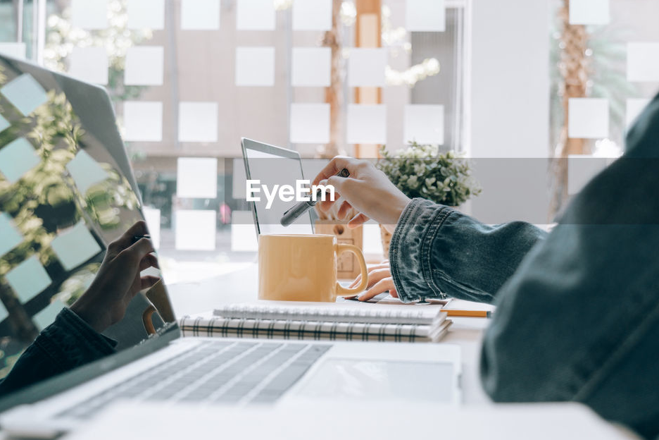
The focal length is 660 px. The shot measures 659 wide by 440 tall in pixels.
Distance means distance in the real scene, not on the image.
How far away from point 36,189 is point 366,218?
677mm

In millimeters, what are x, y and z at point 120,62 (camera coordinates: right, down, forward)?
(-650, -491, 2073)

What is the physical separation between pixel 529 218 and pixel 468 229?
1.15m

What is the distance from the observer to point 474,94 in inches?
75.5

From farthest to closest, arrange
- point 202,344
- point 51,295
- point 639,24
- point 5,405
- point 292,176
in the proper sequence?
point 639,24
point 292,176
point 202,344
point 51,295
point 5,405

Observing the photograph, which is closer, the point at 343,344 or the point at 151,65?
the point at 343,344

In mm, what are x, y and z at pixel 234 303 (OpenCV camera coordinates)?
(-136, 120, 965)

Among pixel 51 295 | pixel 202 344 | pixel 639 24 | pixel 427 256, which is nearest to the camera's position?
pixel 51 295

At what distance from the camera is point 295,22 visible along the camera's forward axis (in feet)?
6.59

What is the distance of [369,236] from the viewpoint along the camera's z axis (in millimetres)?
2081

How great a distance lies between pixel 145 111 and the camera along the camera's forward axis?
2088 mm

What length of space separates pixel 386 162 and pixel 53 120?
937 mm

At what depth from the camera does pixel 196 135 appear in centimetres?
210

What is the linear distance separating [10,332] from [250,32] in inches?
67.3

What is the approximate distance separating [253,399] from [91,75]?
186 cm

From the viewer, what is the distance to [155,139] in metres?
2.11

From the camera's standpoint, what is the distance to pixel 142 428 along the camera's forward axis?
0.26m

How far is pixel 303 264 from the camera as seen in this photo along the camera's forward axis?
3.33 ft

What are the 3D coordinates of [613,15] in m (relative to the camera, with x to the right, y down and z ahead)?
(0.84, -0.61, 1.91)

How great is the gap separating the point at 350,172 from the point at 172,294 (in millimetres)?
395

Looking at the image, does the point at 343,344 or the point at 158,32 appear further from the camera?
the point at 158,32

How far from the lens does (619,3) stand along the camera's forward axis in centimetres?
191

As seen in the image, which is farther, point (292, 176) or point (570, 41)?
point (570, 41)
